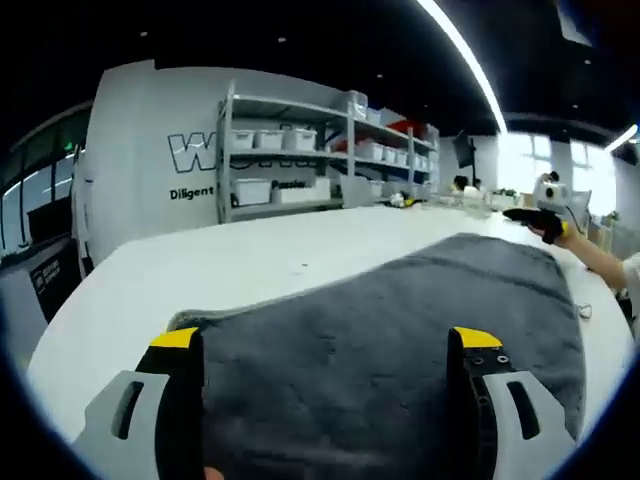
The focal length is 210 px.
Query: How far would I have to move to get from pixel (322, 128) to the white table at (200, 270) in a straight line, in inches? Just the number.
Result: 121.6
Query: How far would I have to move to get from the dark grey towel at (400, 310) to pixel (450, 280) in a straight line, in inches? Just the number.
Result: 4.5
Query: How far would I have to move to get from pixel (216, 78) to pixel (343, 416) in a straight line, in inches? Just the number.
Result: 121.3
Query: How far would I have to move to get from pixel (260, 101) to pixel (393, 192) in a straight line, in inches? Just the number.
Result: 94.0
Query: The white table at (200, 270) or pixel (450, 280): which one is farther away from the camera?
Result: white table at (200, 270)
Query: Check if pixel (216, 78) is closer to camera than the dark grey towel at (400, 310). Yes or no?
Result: no
